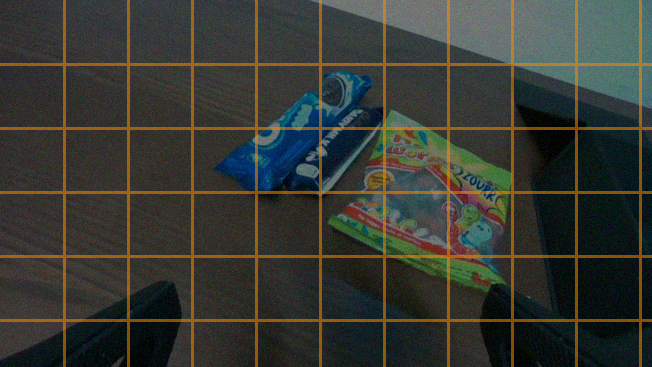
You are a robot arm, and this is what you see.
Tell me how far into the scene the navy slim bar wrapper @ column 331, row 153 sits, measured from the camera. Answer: About 28.5 cm
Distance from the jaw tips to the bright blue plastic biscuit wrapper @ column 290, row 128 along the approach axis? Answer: About 19.2 cm
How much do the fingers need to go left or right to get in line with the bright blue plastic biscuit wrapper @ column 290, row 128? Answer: Left 3.1 cm
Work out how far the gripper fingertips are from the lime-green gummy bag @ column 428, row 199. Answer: About 19.9 cm
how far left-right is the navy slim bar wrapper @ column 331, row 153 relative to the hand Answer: Right 0.3 cm
